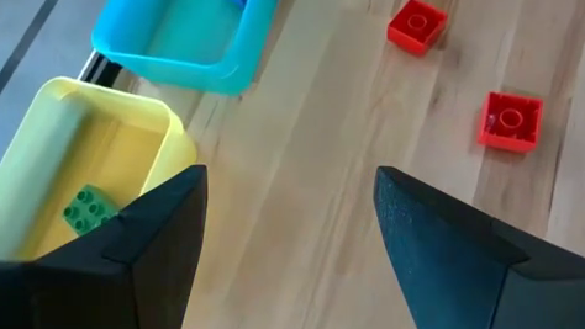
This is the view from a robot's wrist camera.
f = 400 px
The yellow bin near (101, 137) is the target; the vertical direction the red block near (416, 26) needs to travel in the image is down.
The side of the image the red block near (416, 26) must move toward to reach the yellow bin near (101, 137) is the left.
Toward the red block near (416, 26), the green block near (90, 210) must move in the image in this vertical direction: up.
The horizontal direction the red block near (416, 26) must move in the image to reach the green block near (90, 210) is left.
